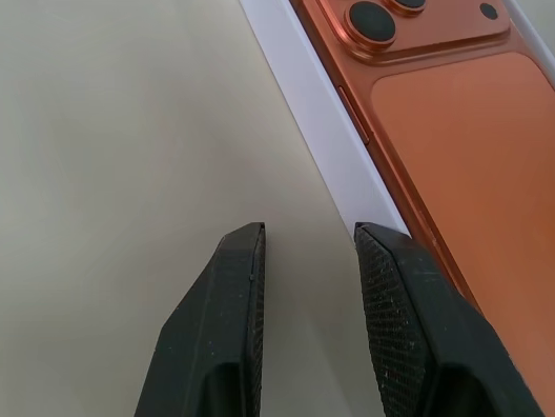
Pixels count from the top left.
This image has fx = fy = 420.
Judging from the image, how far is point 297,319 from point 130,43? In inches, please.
3.4 inches.
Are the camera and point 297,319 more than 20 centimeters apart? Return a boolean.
False
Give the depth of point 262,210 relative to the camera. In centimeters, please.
10.6 centimeters.
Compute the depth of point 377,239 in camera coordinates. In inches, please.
3.6 inches.
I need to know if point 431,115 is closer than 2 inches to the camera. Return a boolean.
False
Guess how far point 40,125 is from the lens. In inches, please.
3.9 inches.
